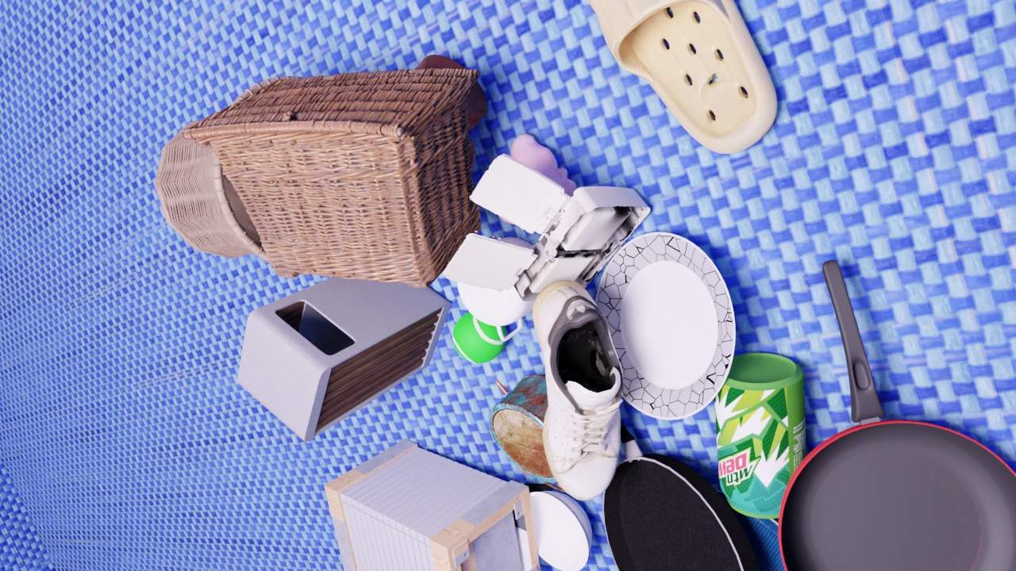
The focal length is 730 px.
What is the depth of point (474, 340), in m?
0.857
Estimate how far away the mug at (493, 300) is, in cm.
84.2
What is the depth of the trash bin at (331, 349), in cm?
89.9
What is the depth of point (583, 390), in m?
0.700
